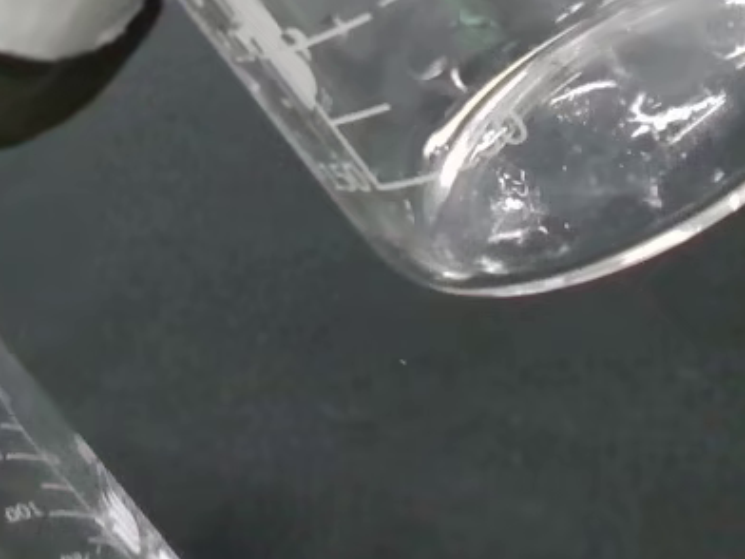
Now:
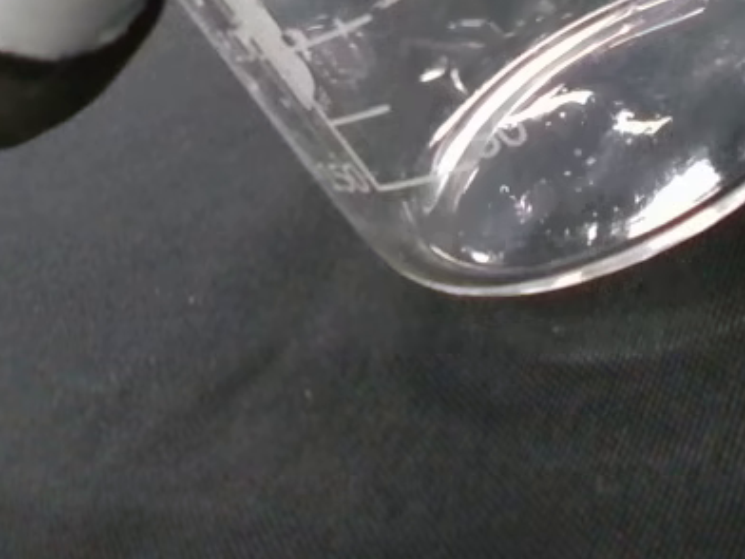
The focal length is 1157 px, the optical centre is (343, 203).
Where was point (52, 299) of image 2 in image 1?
[279, 323]
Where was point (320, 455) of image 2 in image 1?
[540, 493]
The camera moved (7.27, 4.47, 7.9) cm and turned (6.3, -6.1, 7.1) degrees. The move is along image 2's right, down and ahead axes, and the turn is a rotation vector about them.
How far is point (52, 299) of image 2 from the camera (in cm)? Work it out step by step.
Match in image 1: (279, 323)
Lens distortion: small
Without the rotation = (279, 323) rotated by (-6.3, 6.1, -7.1) degrees = (426, 453)
Disparity in x = 426 - 52 = 374 px
Pixels from centre = 426 - 343 = 83 px
Depth = (focal length × move right - pixels from centre × move ahead) / disparity = (1157 × 7.27 - 83 × 7.9) / 374 = (8411.39 - 655.7) / 374 = 7755.69 / 374 = 20.7 cm
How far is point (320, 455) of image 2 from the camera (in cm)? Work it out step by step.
Match in image 1: (540, 493)
Lens distortion: small
Without the rotation = (540, 493) rotated by (-6.3, 6.1, -7.1) degrees = (724, 606)
Disparity in x = 724 - 320 = 404 px
Pixels from centre = 724 - 343 = 381 px
Depth = (focal length × move right - pixels from centre × move ahead) / disparity = (1157 × 7.27 - 381 × 7.9) / 404 = (8411.39 - 3009.9) / 404 = 5401.49 / 404 = 13.4 cm
